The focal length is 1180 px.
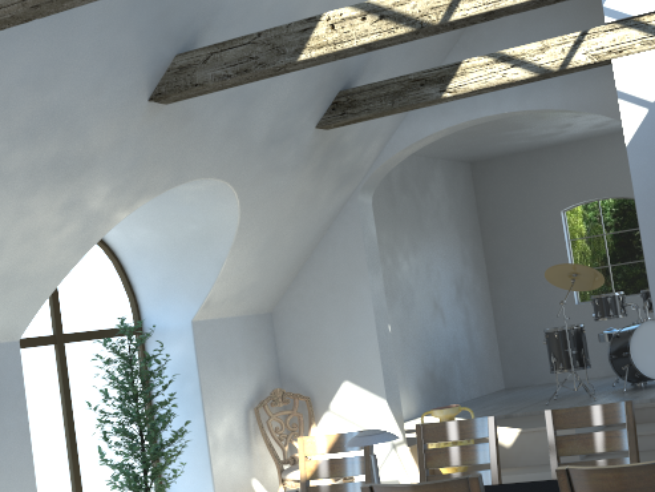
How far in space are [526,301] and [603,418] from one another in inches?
358

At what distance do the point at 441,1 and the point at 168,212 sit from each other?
3.54 m

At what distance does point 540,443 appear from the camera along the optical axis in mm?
10138

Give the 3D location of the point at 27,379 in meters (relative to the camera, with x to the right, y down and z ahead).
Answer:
(-2.14, 0.95, 8.73)

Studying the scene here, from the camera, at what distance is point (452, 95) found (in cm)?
838

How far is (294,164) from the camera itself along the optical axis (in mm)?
9092

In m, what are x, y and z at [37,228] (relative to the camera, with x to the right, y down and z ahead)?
(-1.73, -0.11, 7.30)

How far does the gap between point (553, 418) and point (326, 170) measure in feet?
13.3

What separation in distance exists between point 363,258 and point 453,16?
419 centimetres

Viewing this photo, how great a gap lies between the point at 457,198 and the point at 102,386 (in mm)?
6614

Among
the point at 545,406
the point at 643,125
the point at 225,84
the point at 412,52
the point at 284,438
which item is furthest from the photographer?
the point at 545,406

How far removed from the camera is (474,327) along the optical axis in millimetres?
14499

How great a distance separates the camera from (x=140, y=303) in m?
9.85

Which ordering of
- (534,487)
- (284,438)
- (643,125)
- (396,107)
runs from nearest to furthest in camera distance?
(534,487) → (643,125) → (396,107) → (284,438)

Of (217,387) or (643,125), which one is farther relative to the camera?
(217,387)

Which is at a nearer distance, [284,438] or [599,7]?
[599,7]

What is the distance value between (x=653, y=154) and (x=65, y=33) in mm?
3791

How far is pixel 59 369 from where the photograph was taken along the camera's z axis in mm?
9022

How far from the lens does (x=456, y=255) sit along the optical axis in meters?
14.4

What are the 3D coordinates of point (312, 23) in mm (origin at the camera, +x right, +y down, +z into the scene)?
(-80, -1254, 6644)

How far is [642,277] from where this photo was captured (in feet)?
46.6

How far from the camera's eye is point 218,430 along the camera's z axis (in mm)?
9693

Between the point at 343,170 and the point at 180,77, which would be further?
the point at 343,170
